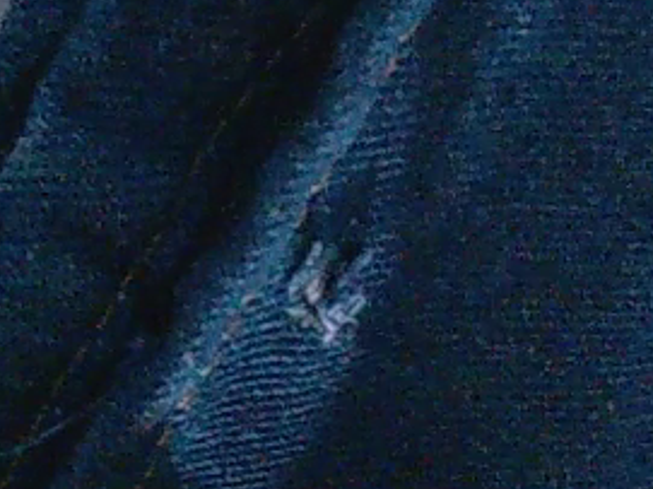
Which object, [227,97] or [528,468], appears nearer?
[227,97]

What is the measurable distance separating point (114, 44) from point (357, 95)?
2.0cm

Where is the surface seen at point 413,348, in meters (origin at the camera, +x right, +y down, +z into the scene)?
(0.008, 0.010, 0.089)

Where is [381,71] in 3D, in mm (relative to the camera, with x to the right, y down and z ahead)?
(4, -14, 78)

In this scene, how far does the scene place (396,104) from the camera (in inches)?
3.18

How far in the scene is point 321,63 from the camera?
0.253ft

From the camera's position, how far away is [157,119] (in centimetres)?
7.5

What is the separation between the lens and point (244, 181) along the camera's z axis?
0.256ft

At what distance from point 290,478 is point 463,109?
0.038 metres

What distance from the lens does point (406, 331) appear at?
0.089m

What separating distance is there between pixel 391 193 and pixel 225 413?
0.024 m

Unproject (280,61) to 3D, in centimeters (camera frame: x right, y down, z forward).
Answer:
(-0.4, -1.5, 7.7)

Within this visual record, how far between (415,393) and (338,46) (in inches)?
1.35

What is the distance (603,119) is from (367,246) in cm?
2.5

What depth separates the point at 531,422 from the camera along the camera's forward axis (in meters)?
0.095

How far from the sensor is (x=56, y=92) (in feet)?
0.233

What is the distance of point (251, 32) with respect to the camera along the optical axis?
7.5 centimetres

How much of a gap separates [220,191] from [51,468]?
2.8 cm

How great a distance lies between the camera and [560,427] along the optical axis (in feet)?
0.317

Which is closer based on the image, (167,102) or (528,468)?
(167,102)
